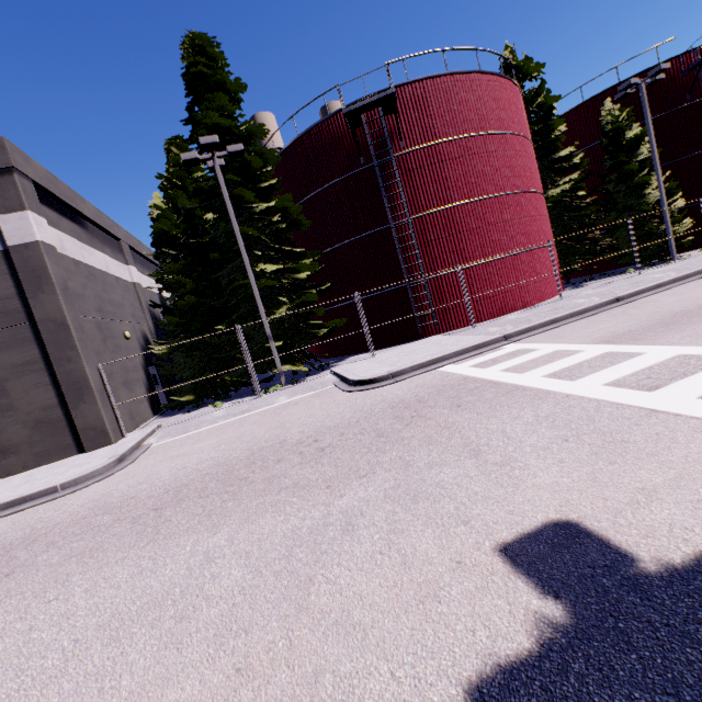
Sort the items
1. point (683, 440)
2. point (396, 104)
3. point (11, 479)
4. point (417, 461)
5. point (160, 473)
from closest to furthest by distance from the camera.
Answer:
point (683, 440) < point (417, 461) < point (160, 473) < point (11, 479) < point (396, 104)

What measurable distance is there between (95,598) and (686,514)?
616cm

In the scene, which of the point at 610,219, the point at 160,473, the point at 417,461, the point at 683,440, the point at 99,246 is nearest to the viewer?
the point at 683,440

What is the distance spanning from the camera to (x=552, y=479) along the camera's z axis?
12.8 ft

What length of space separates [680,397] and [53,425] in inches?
672

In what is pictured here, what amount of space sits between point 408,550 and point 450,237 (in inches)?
661

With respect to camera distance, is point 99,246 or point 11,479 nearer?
point 11,479

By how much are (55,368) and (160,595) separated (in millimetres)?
11857

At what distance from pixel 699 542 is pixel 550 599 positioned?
1250mm

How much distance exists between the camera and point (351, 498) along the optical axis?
4.75m

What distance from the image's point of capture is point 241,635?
302 cm

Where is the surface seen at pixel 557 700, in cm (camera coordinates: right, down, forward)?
(116, 195, 196)

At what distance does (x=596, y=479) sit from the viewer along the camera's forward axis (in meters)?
3.70

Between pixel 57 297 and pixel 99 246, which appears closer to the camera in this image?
pixel 57 297

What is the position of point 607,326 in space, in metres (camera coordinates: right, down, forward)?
(7.44, -0.72, 10.20)

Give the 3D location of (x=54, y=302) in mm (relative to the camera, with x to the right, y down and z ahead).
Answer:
(-10249, -1686, 12125)

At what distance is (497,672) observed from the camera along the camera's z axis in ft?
7.16

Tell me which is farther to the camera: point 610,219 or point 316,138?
point 610,219

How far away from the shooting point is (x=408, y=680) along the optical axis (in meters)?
2.29

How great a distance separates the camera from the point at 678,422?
4309 millimetres

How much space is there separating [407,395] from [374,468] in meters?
3.79

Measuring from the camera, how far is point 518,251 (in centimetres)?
1856

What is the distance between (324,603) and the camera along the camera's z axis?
10.2 feet
